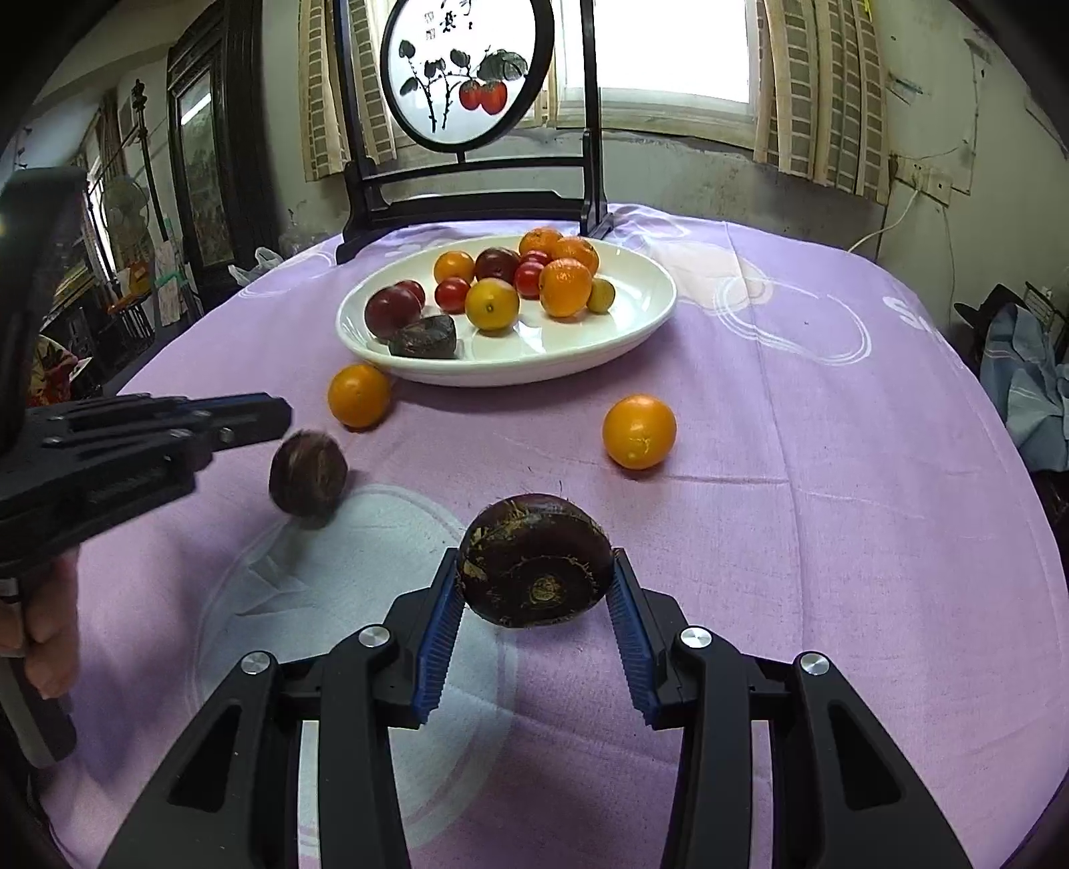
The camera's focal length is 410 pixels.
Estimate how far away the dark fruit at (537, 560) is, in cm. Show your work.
Real size ≈ 4.1 cm
Opposite edges: (457, 560), (613, 560)
Size in pixels = 613 − 457 = 156 px
Distance = focal length × real size ÷ size in pixels = 410 × 4.1 ÷ 156 = 10.8 cm
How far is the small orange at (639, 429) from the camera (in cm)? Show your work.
Real size ≈ 3.5 cm
Opposite edges: (616, 462), (660, 401)
Size in pixels = √((660 − 616)² + (462 − 401)²) = 75 px
Distance = focal length × real size ÷ size in pixels = 410 × 3.5 ÷ 75 = 19.1 cm
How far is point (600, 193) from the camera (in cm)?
40.6
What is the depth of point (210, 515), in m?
0.18
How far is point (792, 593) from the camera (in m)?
0.14
